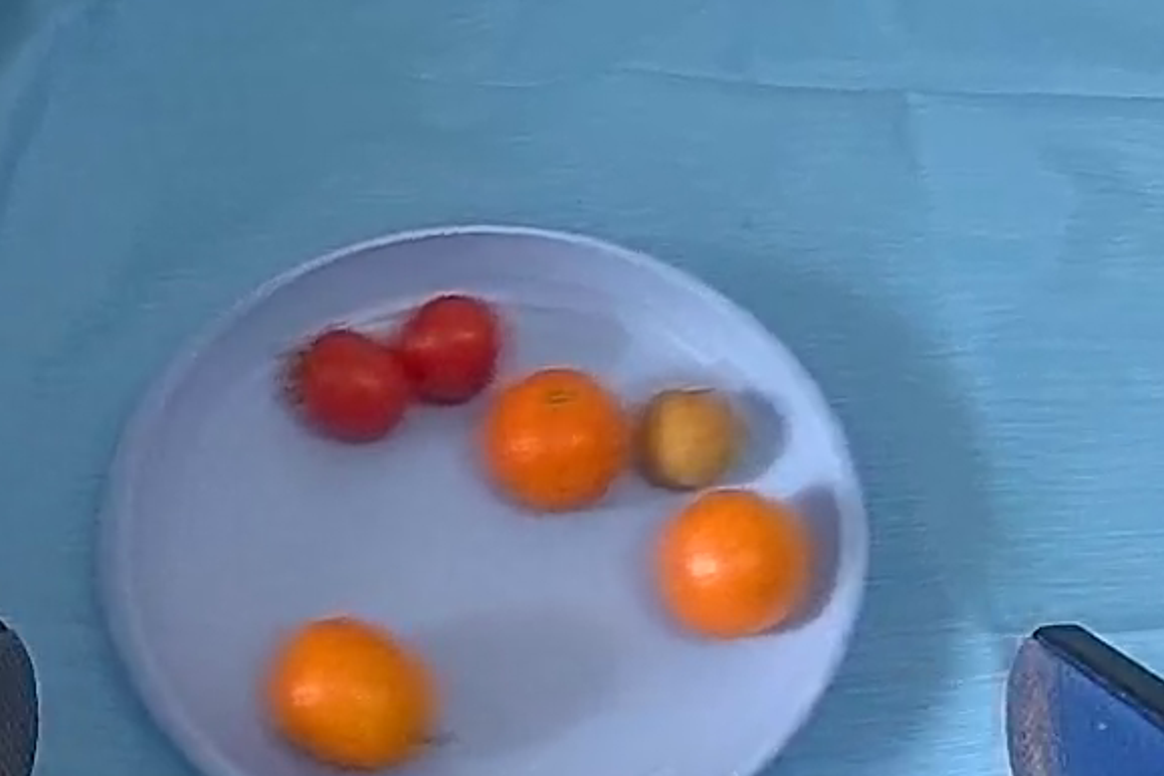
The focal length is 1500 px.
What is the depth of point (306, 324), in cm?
43.6
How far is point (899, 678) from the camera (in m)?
0.378
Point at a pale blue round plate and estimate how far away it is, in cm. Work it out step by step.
Location: (173, 541)
Edge pixels: (97, 549), (867, 549)
Size in pixels = 867 − 97 = 770 px
Real size ≈ 20.1 cm
Distance = focal length × real size ÷ size in pixels = 1500 × 20.1 ÷ 770 = 39.2 cm
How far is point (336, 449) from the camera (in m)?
0.422
